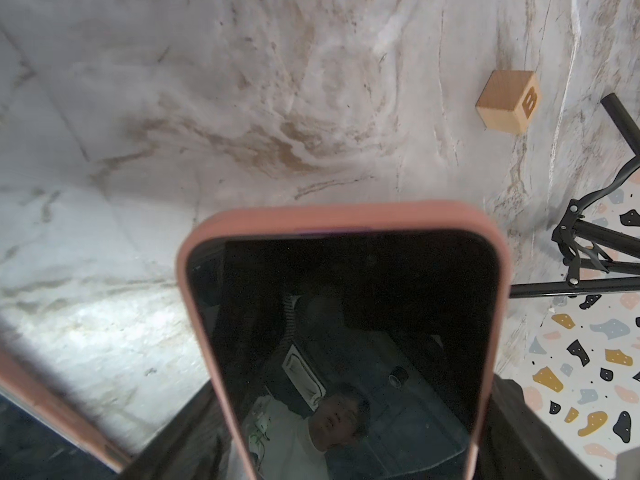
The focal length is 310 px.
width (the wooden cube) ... 40 mm
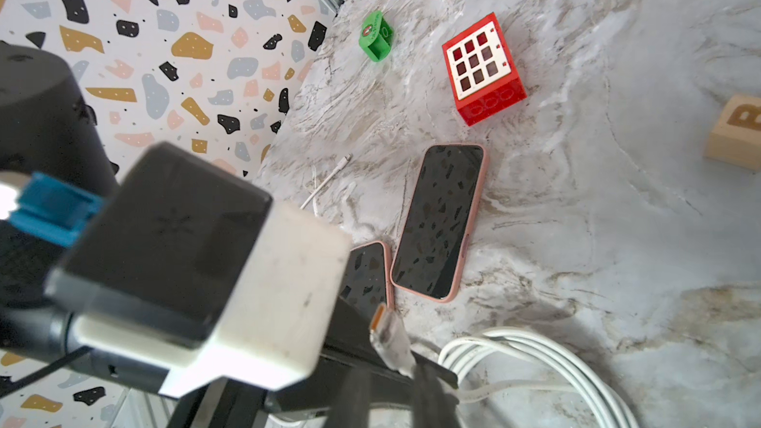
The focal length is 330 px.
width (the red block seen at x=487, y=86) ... 62 mm
